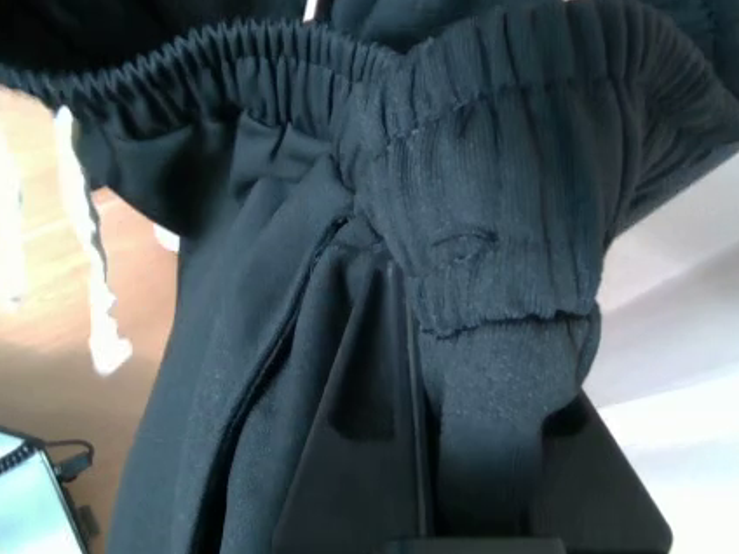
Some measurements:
Q1. Which is closer to where the photo was taken from, the spot at pixel (x=54, y=479) or the spot at pixel (x=117, y=425)?
A: the spot at pixel (x=54, y=479) B: the spot at pixel (x=117, y=425)
A1. A

Q2. I need the actual distance from the spot at pixel (x=54, y=479) to the spot at pixel (x=715, y=439), not the on-screen one.
A: 38 inches B: 26 inches C: 18 inches D: 55 inches
A2. A

Q3. Is the spot at pixel (x=715, y=439) more remote from the camera than the spot at pixel (x=738, y=342)?
A: Yes B: No
A3. A

Q4. Checking: how far is the spot at pixel (x=722, y=185) from my camera right now?
A: 22 inches B: 12 inches
A4. A

Q5. The spot at pixel (x=14, y=471) is how far from the camera?
A: 23 inches B: 32 inches
A5. B

Q6. Estimate depth: the spot at pixel (x=7, y=406).
A: 70 inches B: 44 inches
A6. B

